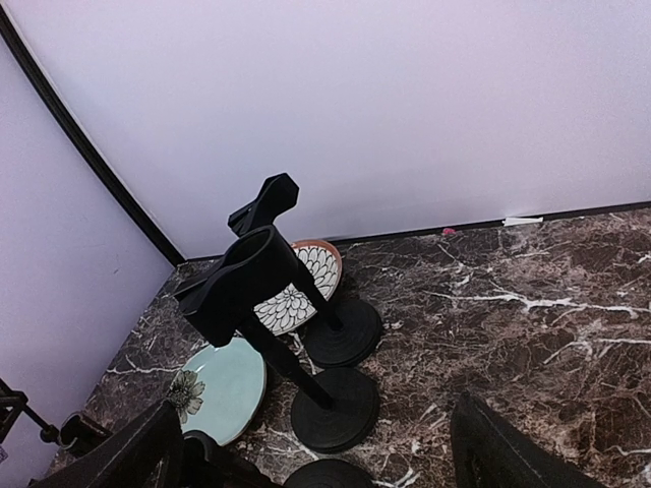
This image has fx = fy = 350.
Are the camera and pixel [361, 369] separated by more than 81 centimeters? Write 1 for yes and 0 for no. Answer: 0
